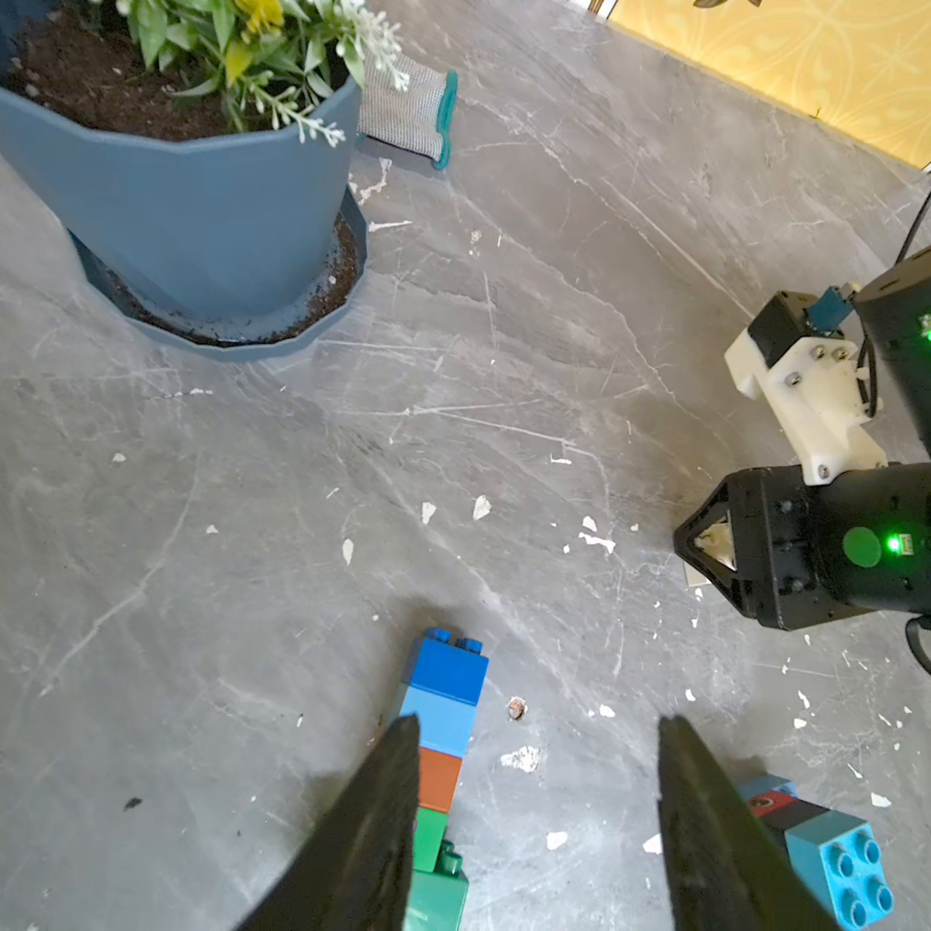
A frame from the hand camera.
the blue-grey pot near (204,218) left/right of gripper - left
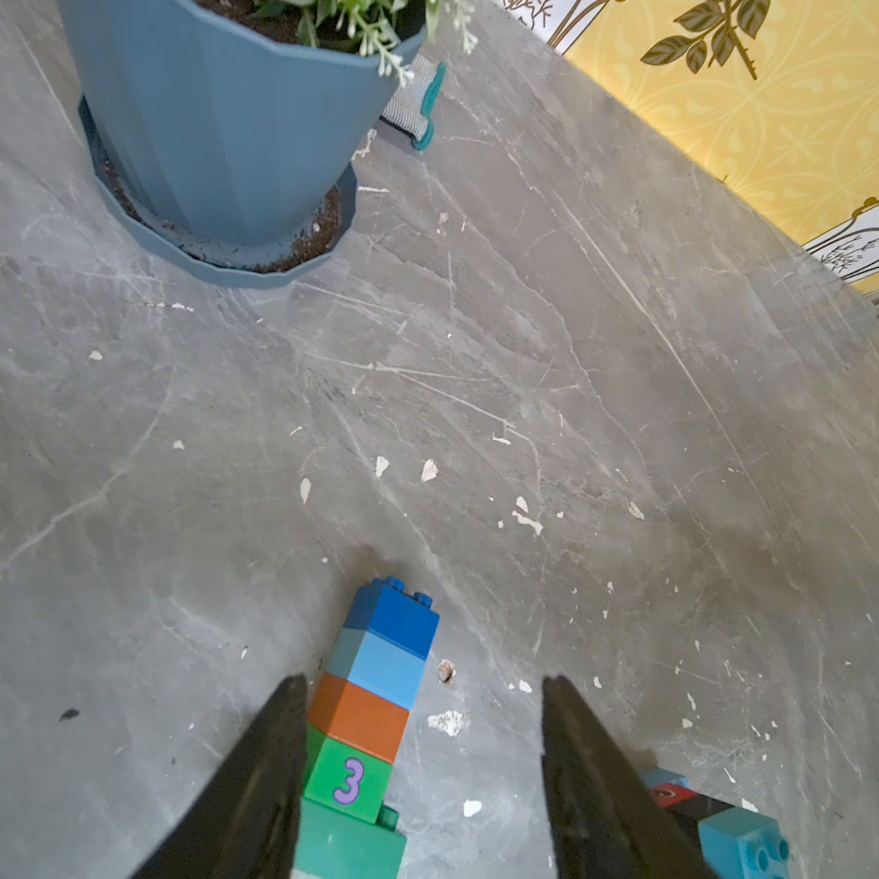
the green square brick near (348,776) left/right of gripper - left
